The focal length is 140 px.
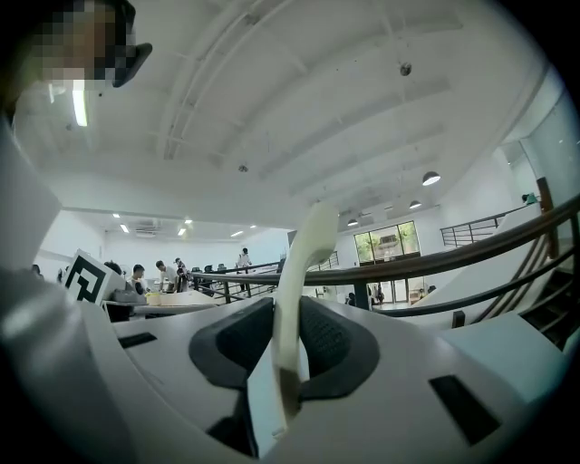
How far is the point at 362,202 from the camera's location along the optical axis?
5.795 m

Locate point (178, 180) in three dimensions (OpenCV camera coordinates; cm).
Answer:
(-260.2, -114.9, 258.4)

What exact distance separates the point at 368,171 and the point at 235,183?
14.405 ft

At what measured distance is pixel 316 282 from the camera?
0.717 m

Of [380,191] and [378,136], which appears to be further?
[380,191]

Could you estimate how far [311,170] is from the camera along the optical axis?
14.117 ft

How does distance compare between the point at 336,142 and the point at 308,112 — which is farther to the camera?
the point at 336,142

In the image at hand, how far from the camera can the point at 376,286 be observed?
6.609 meters

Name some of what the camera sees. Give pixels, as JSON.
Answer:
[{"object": "smooth curved handset", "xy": [306, 257]}]

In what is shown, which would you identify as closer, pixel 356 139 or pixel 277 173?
pixel 356 139

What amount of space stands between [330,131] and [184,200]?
12.573 ft

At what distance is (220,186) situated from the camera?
338.8 cm

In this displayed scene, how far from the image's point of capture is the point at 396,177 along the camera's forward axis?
13.649ft

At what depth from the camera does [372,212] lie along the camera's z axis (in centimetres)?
589.5

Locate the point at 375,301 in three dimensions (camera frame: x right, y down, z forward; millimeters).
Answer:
(4725, 3965, 6384)

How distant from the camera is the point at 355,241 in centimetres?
691.4

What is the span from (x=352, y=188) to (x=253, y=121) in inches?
163.78

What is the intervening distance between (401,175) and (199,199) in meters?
6.532
